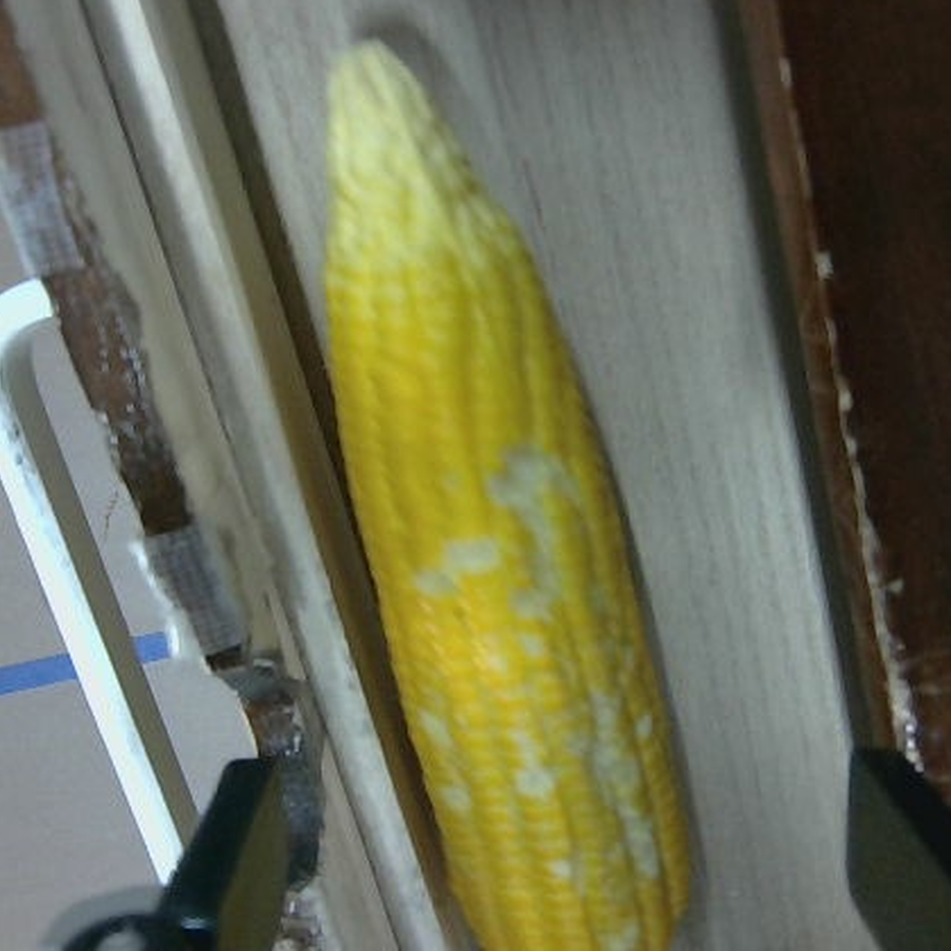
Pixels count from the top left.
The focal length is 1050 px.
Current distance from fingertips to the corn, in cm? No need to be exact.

6 cm

